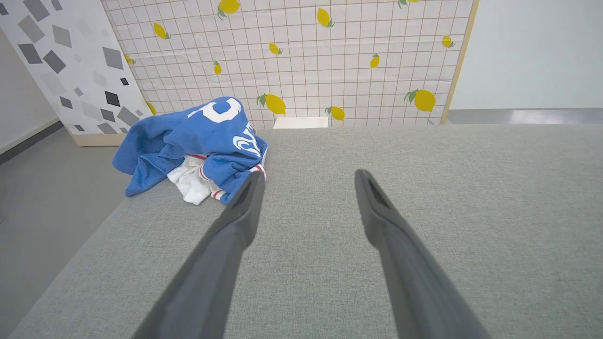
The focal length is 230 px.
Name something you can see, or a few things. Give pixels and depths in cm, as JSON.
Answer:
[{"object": "garment", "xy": [198, 141], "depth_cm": 28.8}]

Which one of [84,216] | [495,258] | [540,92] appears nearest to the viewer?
[495,258]

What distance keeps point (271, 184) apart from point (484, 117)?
119.4cm

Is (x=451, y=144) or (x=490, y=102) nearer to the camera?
(x=451, y=144)

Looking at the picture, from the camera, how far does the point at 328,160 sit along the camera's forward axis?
34.4 cm

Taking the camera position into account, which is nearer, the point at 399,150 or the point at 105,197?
the point at 399,150

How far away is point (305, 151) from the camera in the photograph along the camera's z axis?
1.211 ft

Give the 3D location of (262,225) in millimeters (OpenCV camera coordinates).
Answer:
(-44, 74, 259)

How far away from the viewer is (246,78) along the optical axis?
0.872 metres

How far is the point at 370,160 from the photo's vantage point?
33.2cm

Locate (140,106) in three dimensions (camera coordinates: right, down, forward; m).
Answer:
(-0.710, -0.236, 0.990)

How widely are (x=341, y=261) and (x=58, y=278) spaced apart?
0.321 meters

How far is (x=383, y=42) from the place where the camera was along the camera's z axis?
0.759m

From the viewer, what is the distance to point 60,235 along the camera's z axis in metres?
0.741

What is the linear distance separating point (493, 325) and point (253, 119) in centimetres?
93.1

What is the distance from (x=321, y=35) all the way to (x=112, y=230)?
30.08 inches

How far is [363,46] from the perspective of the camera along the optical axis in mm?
773

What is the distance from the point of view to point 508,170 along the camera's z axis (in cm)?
29.4
